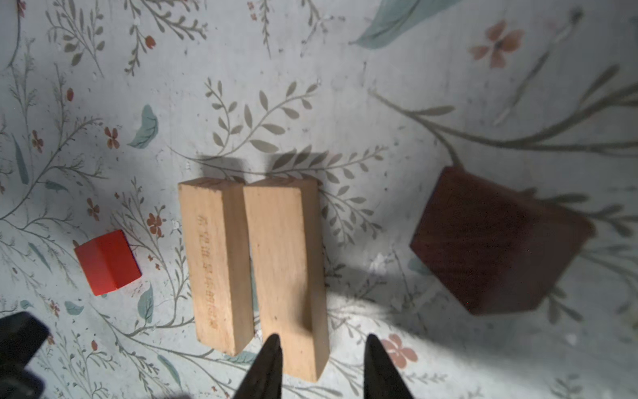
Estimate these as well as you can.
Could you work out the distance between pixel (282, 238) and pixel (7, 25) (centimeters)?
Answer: 20.6
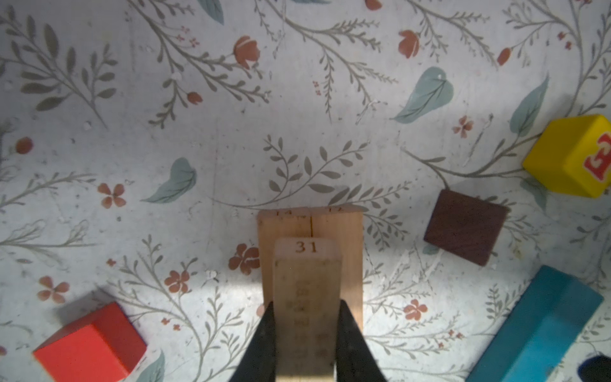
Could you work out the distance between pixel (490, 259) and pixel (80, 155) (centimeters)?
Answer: 22.4
